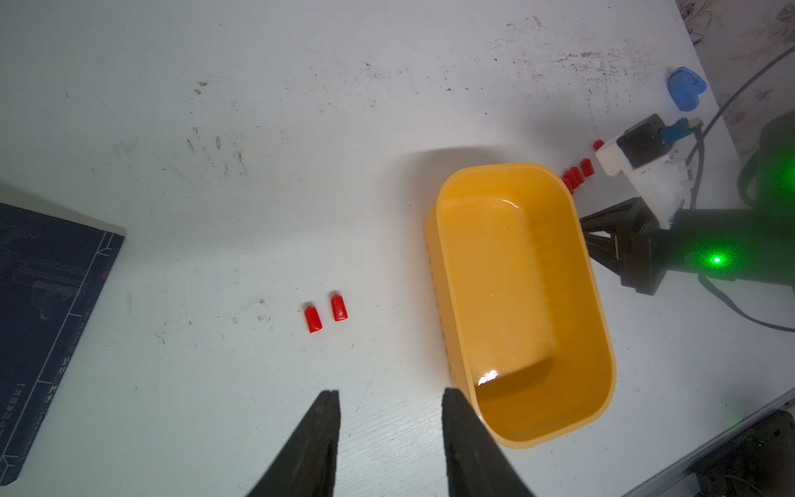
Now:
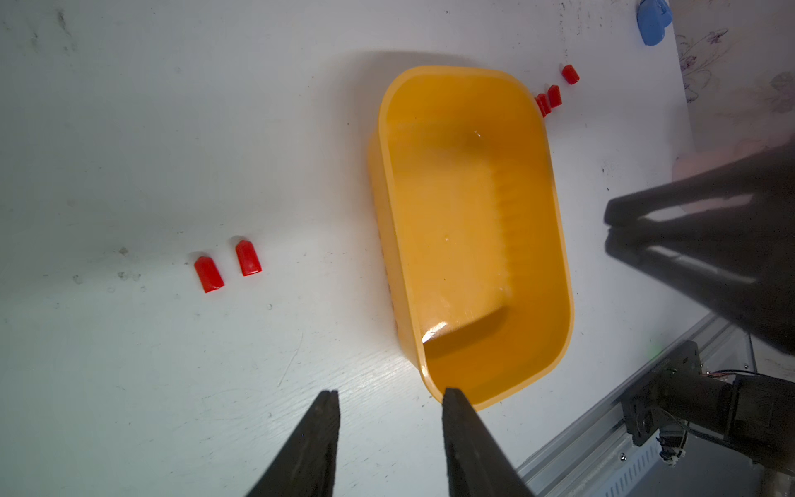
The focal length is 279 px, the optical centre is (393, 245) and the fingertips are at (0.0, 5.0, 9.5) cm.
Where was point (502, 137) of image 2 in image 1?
[537, 209]
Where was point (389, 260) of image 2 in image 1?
[443, 311]
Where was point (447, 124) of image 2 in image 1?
[491, 200]
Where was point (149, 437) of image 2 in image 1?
[267, 440]
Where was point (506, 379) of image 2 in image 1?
[551, 423]
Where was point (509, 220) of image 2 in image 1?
[548, 278]
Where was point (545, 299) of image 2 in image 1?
[587, 350]
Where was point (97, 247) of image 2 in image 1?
[247, 298]
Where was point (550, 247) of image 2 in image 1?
[587, 303]
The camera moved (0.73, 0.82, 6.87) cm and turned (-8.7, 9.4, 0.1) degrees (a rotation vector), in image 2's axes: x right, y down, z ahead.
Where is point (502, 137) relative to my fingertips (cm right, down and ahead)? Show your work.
In image 1: (537, 209)
Lens distortion: small, but non-square pixels can throw off triangulation
Depth ~ 28.4 cm
Right of the camera ~ 11.2 cm
Down from the camera ~ -10.3 cm
Offset = (right, down, depth) - fingertips = (11.2, -10.3, 28.4) - (0.0, 5.0, 9.5) = (11.2, -15.3, 18.9) cm
Between the fingers? no
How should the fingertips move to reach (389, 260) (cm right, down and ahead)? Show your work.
In image 1: (443, 311)
Lens distortion: small
Without the rotation = (443, 311) rotated by (8.7, -9.4, -0.1) degrees = (396, 267)
Shift in x = 396 - 389 = 7 px, too small to triangulate
Depth ~ 23.3 cm
Right of the camera = (x - centre x) * depth / focal length = (389 - 393) * 23.3 / 279 = -0.3 cm
Down from the camera = (y - centre y) * depth / focal length = (260 - 245) * 23.3 / 279 = 1.3 cm
Offset = (right, down, depth) - fingertips = (-0.3, 1.3, 23.3) - (0.0, 5.0, 9.5) = (-0.3, -3.7, 13.8) cm
Between the fingers? no
